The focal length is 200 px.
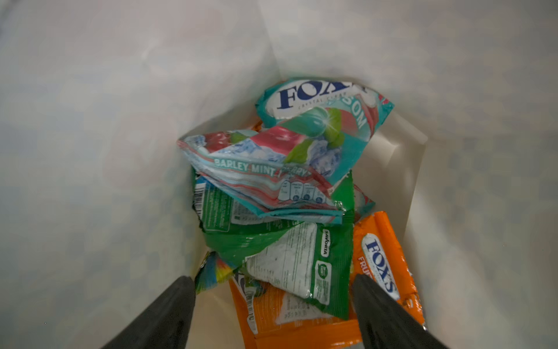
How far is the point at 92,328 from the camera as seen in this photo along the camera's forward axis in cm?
10.3

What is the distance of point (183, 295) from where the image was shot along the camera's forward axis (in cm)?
8.4

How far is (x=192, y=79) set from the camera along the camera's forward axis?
0.11 meters

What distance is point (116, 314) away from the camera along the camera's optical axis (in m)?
0.12

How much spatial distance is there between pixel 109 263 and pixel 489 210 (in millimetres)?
214

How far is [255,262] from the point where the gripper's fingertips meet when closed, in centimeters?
8.1

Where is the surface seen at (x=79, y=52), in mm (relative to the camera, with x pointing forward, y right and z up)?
(67, -66, 39)

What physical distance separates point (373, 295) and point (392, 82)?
0.418 feet

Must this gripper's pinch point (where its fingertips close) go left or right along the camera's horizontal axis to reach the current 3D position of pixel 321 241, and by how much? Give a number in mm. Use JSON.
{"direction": "right", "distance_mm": 43}

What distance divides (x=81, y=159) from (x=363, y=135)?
0.527ft

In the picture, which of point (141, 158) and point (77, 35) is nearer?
point (77, 35)

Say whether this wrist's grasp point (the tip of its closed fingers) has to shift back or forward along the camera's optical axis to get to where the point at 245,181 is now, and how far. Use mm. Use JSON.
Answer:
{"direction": "forward", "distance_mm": 30}

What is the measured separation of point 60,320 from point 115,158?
2.86 inches

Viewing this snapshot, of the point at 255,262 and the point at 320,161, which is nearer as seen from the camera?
the point at 320,161

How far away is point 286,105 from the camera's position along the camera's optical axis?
16.2cm

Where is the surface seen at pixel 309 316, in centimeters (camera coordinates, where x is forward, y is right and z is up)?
(15.3, 2.9, -10.6)

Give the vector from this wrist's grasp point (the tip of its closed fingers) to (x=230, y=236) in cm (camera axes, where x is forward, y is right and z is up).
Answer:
(5.3, -3.1, 0.6)

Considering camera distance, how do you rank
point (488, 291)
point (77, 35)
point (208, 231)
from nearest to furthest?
point (77, 35)
point (488, 291)
point (208, 231)

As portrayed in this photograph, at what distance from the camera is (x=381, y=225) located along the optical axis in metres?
0.16

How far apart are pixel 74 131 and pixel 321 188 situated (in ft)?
0.41

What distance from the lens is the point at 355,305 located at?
96mm

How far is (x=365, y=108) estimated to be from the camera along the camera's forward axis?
0.14 metres

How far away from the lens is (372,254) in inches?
6.03

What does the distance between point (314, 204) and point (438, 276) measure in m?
0.10

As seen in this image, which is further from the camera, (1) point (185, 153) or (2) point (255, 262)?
(2) point (255, 262)

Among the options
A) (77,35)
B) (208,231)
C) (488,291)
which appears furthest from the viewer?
(208,231)

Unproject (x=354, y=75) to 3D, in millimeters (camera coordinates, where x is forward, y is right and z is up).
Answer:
(146, 62, 68)
